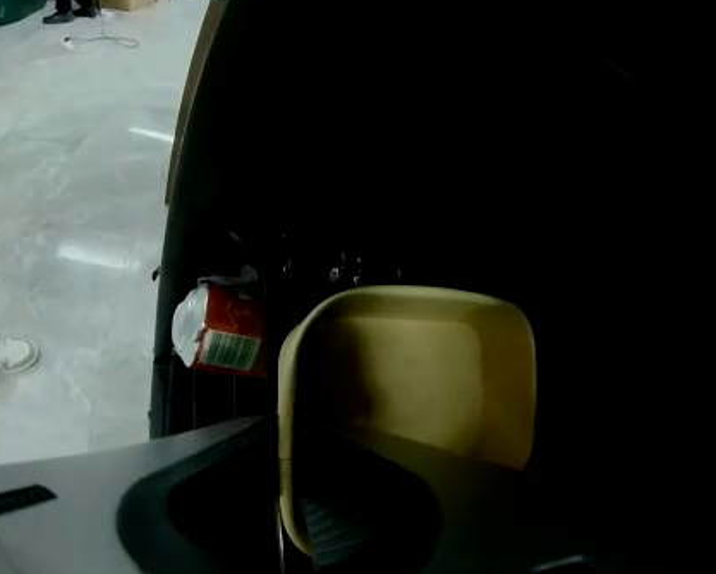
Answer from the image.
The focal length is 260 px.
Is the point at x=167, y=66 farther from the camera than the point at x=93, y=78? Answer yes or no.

Yes

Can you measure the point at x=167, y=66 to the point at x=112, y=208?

roughly 143.8 cm

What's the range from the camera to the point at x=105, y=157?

Somewhere near 68.5 cm.

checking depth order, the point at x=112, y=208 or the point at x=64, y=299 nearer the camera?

The point at x=64, y=299, by the look of it.

